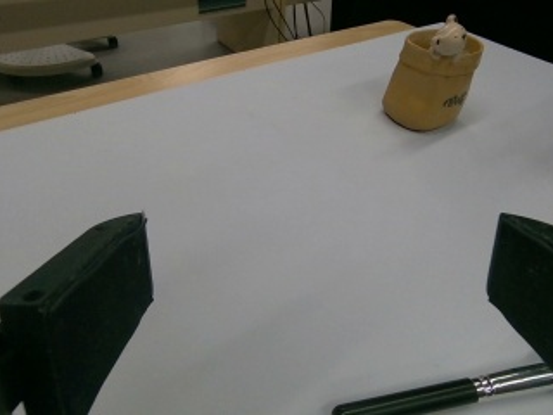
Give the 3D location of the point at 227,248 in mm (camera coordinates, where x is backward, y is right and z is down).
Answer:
(-261, -34, 28)

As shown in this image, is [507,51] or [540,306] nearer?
[540,306]

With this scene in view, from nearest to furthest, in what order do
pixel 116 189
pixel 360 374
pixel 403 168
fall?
pixel 360 374, pixel 116 189, pixel 403 168

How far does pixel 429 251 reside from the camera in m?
0.265

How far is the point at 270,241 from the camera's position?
0.266 metres

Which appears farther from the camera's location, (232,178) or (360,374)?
(232,178)

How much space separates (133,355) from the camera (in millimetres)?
203

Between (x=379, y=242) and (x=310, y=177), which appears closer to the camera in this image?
(x=379, y=242)

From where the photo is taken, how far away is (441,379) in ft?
0.654

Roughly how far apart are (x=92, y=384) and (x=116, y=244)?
2.6cm

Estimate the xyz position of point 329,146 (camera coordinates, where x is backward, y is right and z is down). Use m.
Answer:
(-0.356, 0.050, -0.058)

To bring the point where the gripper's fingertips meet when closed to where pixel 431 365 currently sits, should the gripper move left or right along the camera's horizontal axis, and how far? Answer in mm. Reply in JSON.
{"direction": "right", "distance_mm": 74}

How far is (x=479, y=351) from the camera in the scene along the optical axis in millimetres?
211

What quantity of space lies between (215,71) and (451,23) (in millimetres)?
297

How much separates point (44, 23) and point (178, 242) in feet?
4.289

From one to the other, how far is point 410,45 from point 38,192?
1.129 ft

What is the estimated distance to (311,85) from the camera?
0.447 meters

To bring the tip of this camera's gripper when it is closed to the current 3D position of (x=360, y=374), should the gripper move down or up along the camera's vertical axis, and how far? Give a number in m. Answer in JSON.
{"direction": "down", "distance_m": 0.082}

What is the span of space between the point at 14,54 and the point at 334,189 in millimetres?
1880

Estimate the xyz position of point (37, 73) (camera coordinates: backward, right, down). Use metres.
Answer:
(-1.601, -1.023, -0.573)

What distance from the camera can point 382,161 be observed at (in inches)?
13.43

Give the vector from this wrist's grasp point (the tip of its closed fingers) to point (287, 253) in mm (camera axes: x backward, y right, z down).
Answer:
(-146, -3, 24)

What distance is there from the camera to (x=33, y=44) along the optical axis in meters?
1.214

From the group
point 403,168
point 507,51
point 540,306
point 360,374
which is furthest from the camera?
point 507,51

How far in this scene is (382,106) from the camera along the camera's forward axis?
1.365 feet

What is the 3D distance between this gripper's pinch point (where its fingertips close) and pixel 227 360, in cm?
12.3

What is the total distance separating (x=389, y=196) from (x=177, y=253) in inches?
6.82
